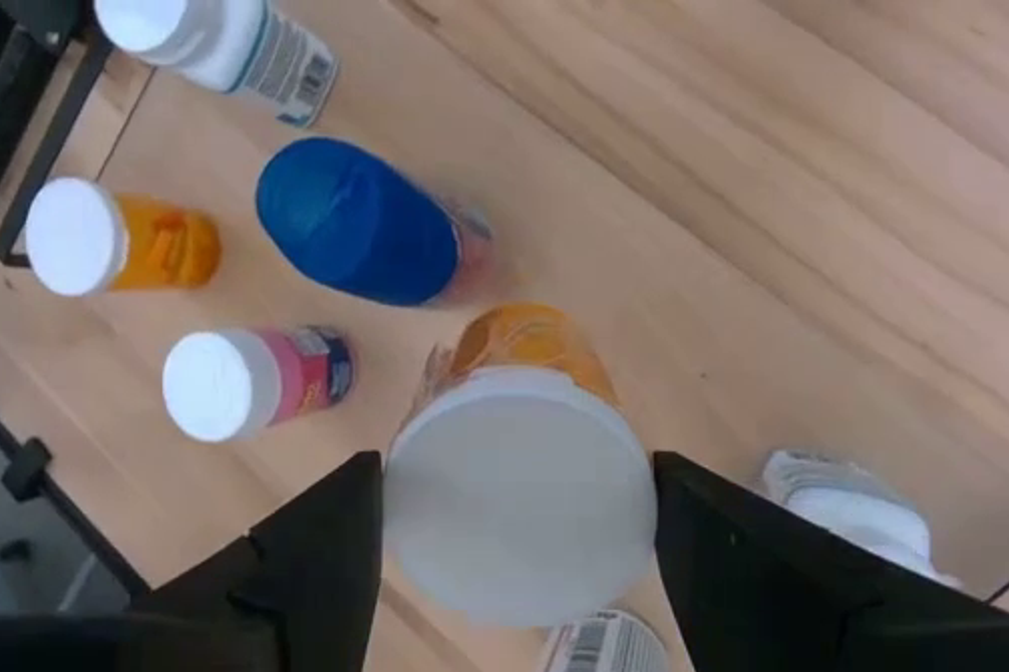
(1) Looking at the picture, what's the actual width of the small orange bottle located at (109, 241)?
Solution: Roughly 3.6 cm.
